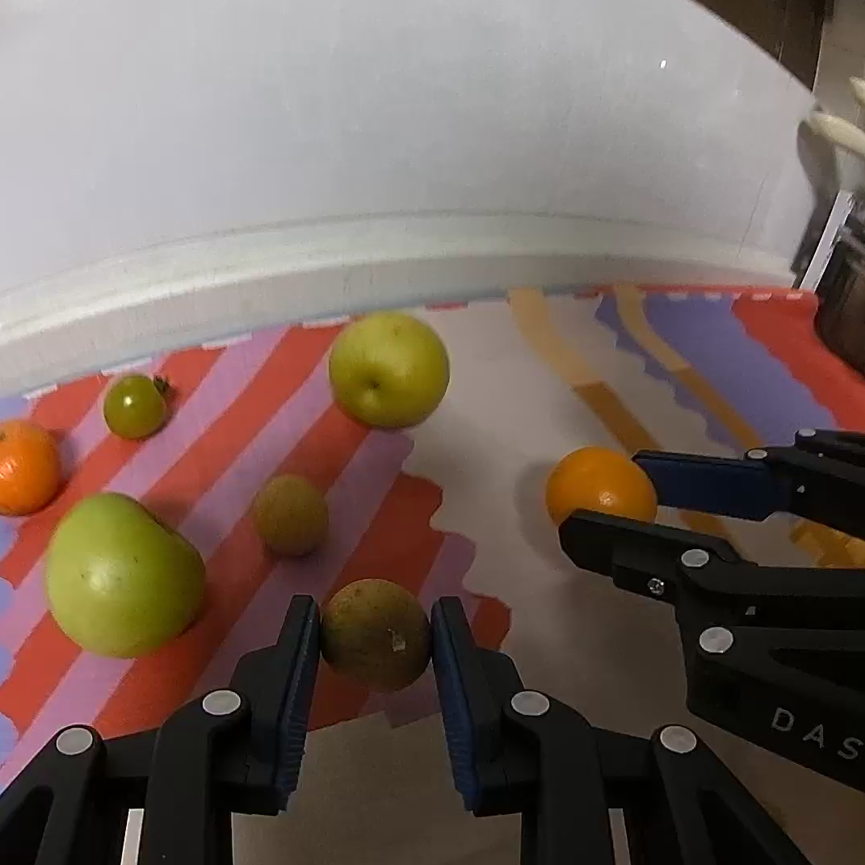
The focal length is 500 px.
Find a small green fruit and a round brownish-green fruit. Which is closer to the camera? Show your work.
Small green fruit: pixel (136, 408), depth ≈ 19.1 cm
Round brownish-green fruit: pixel (373, 623), depth ≈ 11.1 cm
Compare the depths: 11.1 < 19.1
Closer: round brownish-green fruit
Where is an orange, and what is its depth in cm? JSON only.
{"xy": [593, 477], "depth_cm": 14.3}
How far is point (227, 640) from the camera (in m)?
0.150
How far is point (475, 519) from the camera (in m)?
0.186
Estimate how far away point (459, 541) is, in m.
0.180
